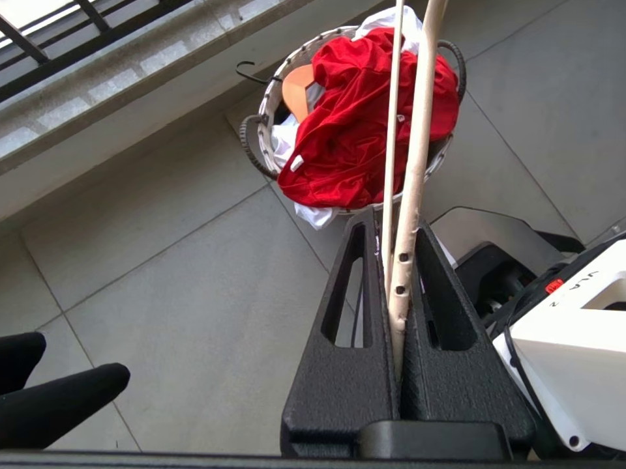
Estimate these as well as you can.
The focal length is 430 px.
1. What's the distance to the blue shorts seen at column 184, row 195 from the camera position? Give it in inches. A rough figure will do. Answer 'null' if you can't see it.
null
2. From the camera's point of view, is the laundry basket seen at column 266, row 113 or the spot at column 512, row 60 farther away? Answer 'null' if you can't see it.
the spot at column 512, row 60
